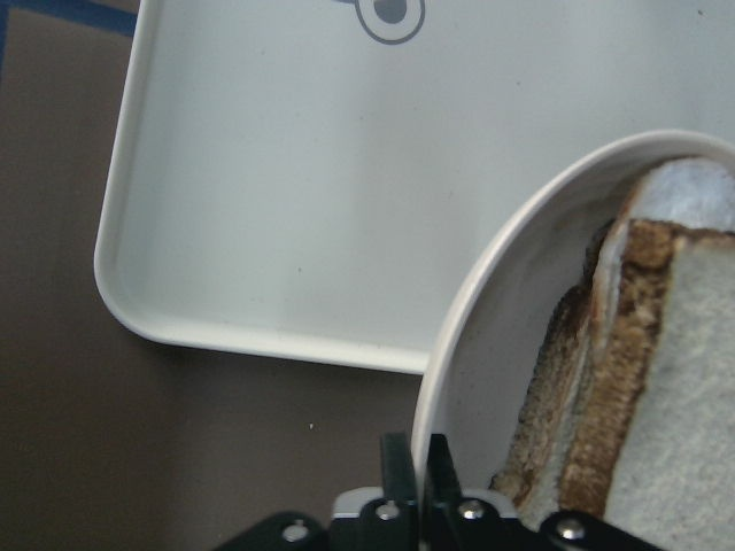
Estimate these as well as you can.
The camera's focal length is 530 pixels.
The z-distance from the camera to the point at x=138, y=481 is 8.9 in.
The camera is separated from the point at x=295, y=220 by 9.4 in.
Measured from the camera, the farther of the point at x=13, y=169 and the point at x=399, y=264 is the point at x=399, y=264.
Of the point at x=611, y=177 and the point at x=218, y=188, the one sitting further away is the point at x=218, y=188.
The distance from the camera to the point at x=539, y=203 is 6.3 in.
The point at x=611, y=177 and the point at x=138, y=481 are 8.7 in apart.
